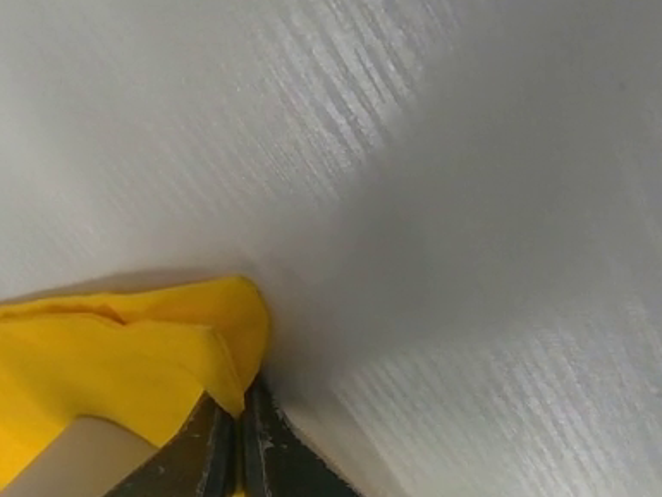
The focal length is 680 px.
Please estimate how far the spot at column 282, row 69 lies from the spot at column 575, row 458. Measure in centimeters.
approx. 8 centimeters
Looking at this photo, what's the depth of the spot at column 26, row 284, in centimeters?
approx. 17 centimeters
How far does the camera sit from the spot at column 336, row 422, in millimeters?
approx. 142 millimeters
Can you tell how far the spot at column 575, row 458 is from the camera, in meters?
approx. 0.11 meters
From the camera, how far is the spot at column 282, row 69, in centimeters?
approx. 9 centimeters
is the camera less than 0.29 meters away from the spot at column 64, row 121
yes
